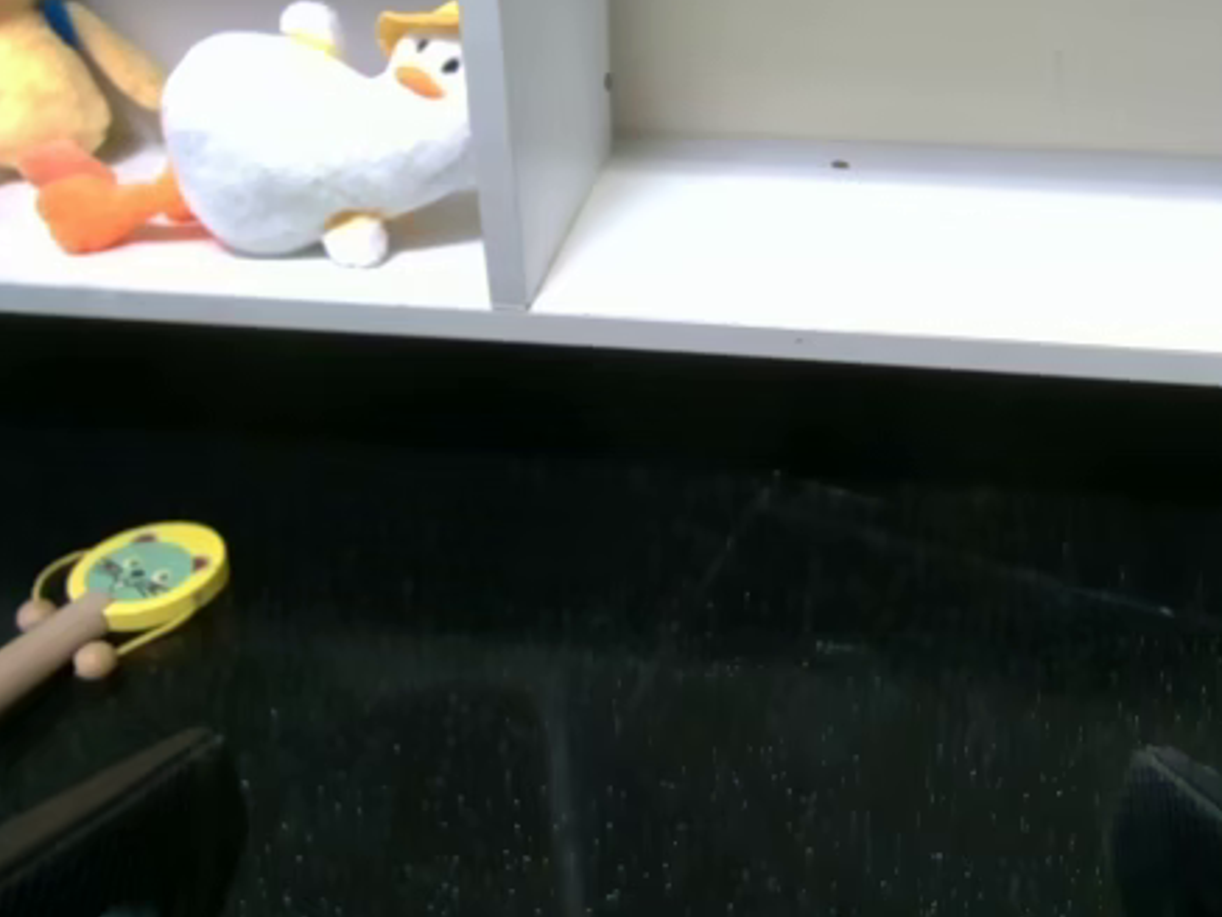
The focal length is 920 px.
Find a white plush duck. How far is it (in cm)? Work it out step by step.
Position in the image: (311, 146)
Edges: (258, 34), (258, 253)
Apparent span = 253 - 34 = 219 px
Actual span ≈ 7.4 cm
Distance = focal length * actual span / apparent span = 920 * 7.4 / 219 = 31.1 cm
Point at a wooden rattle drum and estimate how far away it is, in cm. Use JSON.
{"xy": [152, 574], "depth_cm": 31.8}
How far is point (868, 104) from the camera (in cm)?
43.5
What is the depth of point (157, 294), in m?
0.323
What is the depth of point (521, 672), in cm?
30.0
